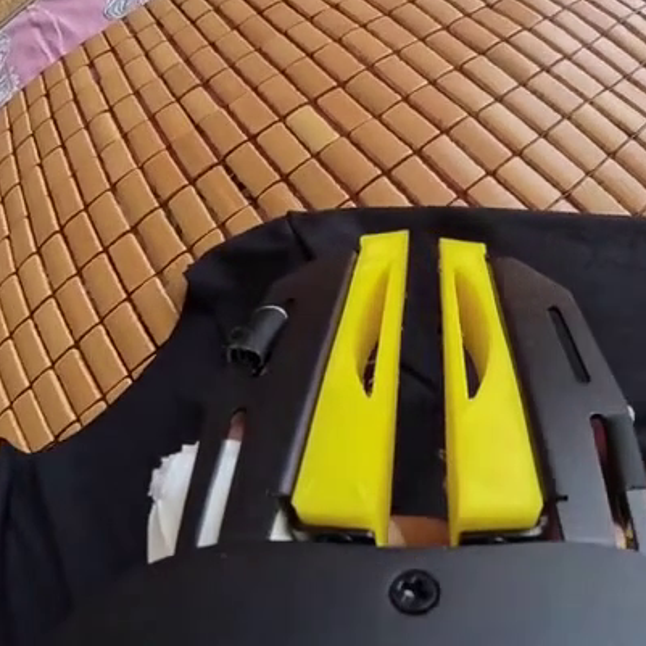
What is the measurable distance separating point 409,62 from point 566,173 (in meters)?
0.15

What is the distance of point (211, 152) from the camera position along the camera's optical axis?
1.071ft

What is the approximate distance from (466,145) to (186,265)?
21.0 cm

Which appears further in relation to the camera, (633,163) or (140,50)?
(140,50)

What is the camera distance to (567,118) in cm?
27.4

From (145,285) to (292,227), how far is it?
0.372 ft

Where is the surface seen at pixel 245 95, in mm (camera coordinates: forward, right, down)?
(334, -69, -175)

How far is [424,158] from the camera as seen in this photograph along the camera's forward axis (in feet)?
0.95

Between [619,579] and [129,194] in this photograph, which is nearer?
[619,579]

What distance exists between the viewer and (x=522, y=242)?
256 millimetres

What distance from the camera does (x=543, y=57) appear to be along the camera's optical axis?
28.9 cm

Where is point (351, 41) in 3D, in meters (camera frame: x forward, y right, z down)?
(0.329, 0.015, -0.230)

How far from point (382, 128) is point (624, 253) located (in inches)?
7.42

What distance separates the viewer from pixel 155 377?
0.29 meters

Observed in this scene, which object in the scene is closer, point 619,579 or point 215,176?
point 619,579

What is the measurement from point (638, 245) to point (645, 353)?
0.07 m

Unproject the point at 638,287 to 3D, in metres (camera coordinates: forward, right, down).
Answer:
(0.233, 0.191, -0.015)

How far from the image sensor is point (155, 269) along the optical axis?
31.4 centimetres

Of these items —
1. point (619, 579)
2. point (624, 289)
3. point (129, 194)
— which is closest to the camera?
point (619, 579)

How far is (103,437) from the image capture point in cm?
29.3

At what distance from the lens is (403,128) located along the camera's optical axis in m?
0.30

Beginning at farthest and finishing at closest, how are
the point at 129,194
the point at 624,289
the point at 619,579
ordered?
1. the point at 129,194
2. the point at 624,289
3. the point at 619,579

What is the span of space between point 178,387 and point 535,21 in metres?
0.40
